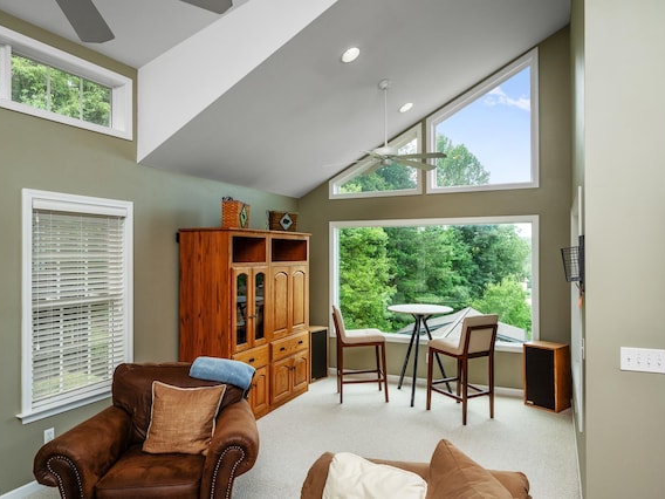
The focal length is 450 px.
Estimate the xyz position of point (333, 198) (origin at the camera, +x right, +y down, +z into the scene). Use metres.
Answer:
(0.01, -0.67, 5.94)

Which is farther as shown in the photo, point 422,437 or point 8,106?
point 422,437

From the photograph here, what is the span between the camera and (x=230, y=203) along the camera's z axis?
410cm

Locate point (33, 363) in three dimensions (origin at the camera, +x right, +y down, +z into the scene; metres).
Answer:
(-1.96, 0.75, 2.97)

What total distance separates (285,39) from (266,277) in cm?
222

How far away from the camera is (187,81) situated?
11.4 feet

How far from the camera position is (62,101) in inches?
126

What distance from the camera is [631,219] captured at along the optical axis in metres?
2.03

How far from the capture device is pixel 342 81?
387 centimetres

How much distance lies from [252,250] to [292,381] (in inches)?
59.9

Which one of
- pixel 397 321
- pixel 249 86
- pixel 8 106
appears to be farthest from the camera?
pixel 397 321

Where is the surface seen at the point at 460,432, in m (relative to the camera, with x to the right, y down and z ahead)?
(1.13, 1.62, 3.94)

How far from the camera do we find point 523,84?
4977 millimetres

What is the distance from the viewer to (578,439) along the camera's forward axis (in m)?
3.05

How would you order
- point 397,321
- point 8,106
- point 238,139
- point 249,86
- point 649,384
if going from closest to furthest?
point 649,384, point 8,106, point 249,86, point 238,139, point 397,321

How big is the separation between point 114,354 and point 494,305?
3.95 meters

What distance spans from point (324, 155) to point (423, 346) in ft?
8.43

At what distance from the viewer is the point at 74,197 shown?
3.17 m

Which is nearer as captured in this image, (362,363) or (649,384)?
(649,384)

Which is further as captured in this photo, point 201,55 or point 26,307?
point 201,55

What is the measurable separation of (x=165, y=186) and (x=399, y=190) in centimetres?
282

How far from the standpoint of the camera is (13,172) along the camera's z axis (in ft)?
9.28

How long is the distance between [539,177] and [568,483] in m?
3.06
